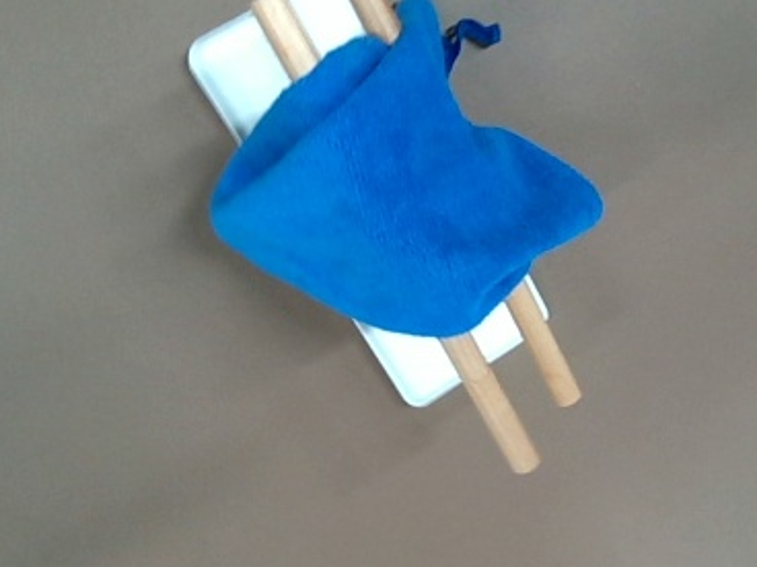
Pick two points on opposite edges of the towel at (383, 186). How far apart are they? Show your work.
Real span ≈ 12.2 cm
Opposite edges: (295, 84), (491, 309)
Apparent span = √((491 - 295)² + (309 - 84)²) = 298 px
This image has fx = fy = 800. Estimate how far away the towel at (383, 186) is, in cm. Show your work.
Depth = focal length · real span / apparent span = 800 · 12.2 / 298 = 32.8 cm
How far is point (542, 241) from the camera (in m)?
0.37
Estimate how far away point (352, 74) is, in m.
0.31
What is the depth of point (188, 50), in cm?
40.5
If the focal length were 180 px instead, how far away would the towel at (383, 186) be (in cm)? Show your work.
Depth = focal length · real span / apparent span = 180 · 12.2 / 298 = 7.4 cm
